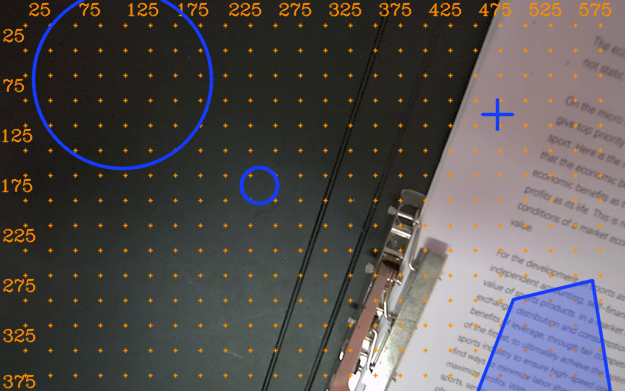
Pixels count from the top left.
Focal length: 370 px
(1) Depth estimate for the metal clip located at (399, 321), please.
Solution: 161 mm
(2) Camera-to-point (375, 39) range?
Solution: 146 mm
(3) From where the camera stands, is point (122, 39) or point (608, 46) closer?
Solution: point (608, 46)
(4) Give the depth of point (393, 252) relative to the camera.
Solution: 157 mm
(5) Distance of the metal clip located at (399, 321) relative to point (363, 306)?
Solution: 17 mm
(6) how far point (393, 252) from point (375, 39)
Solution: 80 mm
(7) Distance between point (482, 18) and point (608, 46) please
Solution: 46 mm
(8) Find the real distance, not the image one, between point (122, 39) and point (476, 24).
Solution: 140 mm
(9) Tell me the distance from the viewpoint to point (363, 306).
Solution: 161 mm
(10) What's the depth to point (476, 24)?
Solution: 141 mm
